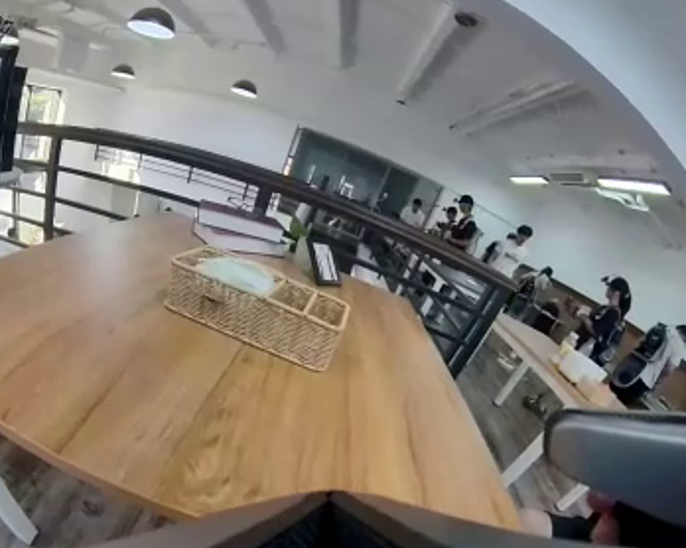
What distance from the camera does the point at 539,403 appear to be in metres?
2.701

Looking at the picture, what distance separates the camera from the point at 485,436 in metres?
1.866

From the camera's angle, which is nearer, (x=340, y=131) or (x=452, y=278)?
(x=452, y=278)

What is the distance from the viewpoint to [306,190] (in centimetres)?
133.2

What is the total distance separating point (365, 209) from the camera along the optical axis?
135.9 centimetres

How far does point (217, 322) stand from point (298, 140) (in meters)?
6.028

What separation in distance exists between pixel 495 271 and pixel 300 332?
132.4 centimetres

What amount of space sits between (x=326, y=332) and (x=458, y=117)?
6.356 meters

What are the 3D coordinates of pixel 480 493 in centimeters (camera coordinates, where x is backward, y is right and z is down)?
(-32.8, 20.4, 30.2)

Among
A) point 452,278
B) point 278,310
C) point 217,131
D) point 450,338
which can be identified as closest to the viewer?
point 278,310

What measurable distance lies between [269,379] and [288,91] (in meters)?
6.252

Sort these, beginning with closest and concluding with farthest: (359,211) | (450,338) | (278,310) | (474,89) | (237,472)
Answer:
(237,472)
(278,310)
(359,211)
(450,338)
(474,89)

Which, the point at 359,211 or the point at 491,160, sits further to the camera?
the point at 491,160

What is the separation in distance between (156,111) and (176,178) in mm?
1570

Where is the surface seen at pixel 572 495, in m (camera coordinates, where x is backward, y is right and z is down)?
(-1.338, 1.582, 1.360)

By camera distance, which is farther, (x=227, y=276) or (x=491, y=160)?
(x=491, y=160)

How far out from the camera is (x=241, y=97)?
543.3cm

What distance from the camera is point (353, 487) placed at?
274mm

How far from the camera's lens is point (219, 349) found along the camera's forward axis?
420mm

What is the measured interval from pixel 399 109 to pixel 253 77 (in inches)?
107.83

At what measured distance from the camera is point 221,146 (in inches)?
224.01

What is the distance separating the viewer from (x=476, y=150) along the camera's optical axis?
5.705 m

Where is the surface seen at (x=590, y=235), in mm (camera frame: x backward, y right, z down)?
(-4777, 4530, -937)
